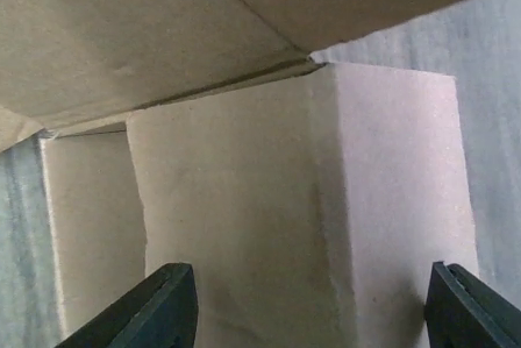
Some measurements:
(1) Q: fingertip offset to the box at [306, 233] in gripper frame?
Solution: left 0.0in / up 0.8in / back 0.3in
